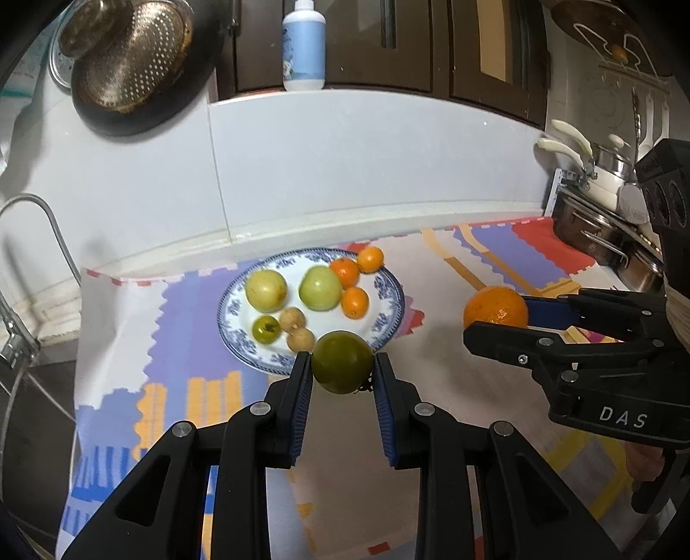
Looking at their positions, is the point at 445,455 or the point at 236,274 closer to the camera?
the point at 445,455

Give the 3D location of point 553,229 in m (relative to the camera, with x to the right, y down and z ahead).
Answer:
(0.528, -0.158, 0.494)

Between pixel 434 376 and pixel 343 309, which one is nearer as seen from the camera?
pixel 434 376

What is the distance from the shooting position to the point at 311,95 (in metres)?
0.274

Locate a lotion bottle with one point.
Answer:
[303, 48]

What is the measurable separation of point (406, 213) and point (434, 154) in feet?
0.378

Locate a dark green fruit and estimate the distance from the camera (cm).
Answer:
(342, 361), 10.8 cm

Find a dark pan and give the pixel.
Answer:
(129, 65)

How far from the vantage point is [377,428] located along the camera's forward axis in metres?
0.195

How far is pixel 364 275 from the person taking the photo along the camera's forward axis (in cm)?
34.7

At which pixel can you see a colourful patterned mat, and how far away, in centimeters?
[453, 276], 35.7 centimeters

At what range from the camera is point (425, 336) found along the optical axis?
0.894 ft

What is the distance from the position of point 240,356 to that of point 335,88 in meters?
0.396

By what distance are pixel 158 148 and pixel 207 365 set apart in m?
0.284

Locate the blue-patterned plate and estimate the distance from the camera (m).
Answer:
(390,312), 0.284 m

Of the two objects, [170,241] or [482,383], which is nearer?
[482,383]

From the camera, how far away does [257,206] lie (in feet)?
1.152

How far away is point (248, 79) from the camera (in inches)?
11.00

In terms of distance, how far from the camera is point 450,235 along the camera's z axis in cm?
44.3

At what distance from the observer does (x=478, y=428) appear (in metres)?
0.069

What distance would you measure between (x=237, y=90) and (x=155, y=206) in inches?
8.26

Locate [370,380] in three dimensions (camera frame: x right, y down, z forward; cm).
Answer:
(1.3, 4.0, 11.5)
